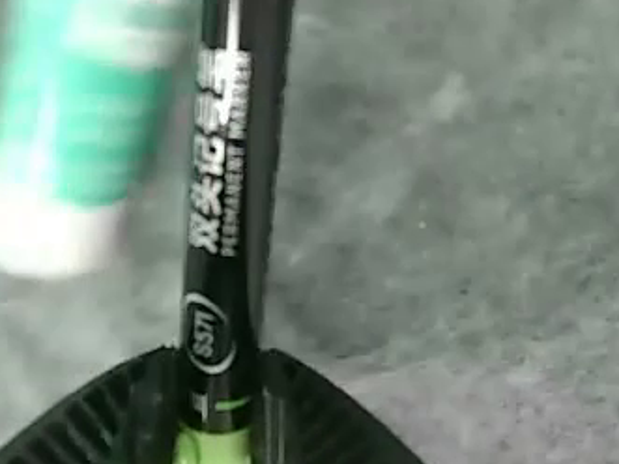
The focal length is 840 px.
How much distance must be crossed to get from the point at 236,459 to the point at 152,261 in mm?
37

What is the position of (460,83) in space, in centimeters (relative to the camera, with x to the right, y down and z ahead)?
(2.3, -2.2, 12.8)

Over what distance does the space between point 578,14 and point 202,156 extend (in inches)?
2.28

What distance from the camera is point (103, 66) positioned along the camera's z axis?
0.361 ft

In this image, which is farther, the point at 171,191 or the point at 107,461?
the point at 171,191

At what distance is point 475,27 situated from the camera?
124 mm

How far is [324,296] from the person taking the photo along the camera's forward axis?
0.146 meters

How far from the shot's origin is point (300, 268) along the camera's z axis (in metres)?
0.143

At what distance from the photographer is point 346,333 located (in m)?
0.149

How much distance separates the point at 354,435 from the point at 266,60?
1.96 inches

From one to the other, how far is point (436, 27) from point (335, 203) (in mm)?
32

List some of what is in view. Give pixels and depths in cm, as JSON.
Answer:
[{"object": "black marker", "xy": [232, 75], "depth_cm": 10.3}, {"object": "glue stick", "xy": [88, 40], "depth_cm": 10.8}]

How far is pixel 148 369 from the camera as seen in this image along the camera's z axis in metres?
0.122

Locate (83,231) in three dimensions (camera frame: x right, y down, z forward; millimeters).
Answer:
(-33, 0, 123)

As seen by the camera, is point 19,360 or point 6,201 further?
point 19,360

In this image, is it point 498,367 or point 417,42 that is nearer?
point 417,42

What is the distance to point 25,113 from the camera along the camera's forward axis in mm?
113

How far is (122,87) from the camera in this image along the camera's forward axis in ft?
0.370
